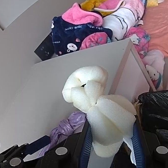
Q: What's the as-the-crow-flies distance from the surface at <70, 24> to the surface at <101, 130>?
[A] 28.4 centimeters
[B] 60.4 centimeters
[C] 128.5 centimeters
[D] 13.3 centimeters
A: [B] 60.4 centimeters
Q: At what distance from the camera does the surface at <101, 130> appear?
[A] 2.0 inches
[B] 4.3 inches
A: [B] 4.3 inches
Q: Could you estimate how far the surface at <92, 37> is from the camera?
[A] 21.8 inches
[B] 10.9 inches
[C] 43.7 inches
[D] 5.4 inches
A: [A] 21.8 inches
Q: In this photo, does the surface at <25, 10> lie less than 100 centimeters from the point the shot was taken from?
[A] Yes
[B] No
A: [A] Yes
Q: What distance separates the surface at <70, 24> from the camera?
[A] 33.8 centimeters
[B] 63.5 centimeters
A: [B] 63.5 centimeters
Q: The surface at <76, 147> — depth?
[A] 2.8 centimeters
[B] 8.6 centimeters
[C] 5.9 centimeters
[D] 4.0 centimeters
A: [B] 8.6 centimeters
